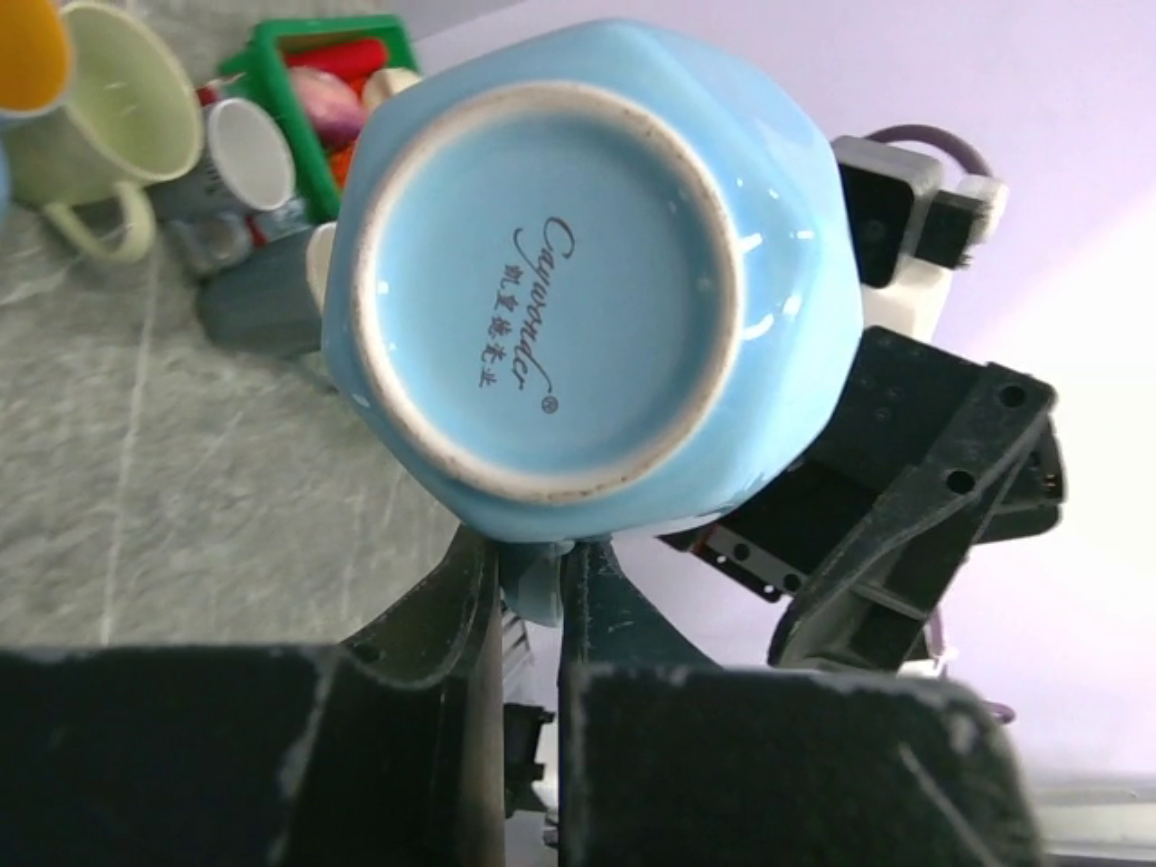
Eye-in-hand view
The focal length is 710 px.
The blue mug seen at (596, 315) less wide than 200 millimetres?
yes

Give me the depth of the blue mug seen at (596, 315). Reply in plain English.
Relative to the camera, the blue mug seen at (596, 315) sits at a depth of 88 millimetres.

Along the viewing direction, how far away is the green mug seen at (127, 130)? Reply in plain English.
The green mug seen at (127, 130) has a depth from the camera of 400 millimetres.

